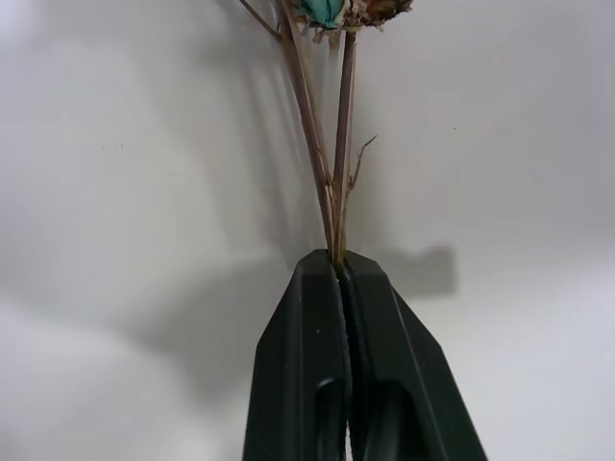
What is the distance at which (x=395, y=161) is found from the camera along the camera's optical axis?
10.4 centimetres

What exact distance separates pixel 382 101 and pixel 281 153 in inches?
1.21

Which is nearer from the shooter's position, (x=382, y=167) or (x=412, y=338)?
(x=412, y=338)

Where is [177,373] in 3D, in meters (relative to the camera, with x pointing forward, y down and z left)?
(0.111, 0.042, 0.038)

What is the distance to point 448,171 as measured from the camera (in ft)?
0.345

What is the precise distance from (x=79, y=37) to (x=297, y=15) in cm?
5.9

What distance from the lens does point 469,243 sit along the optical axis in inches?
4.26

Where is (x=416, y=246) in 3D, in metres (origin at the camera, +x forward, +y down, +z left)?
(0.108, 0.004, -0.031)

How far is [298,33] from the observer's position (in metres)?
0.096

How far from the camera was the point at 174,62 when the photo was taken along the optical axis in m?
0.101

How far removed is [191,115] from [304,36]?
1.44 inches

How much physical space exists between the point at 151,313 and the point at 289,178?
56 millimetres

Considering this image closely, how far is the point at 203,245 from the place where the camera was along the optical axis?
0.107 metres

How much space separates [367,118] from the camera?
0.102 m

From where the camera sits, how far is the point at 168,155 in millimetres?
105

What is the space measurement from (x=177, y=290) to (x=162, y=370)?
2.5 cm

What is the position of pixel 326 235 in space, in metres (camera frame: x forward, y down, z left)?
(0.103, 0.001, -0.005)

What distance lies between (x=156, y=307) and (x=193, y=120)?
54 mm

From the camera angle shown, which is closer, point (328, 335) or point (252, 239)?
point (328, 335)

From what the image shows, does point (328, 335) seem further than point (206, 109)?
No

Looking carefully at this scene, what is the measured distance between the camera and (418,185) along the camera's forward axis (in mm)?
105
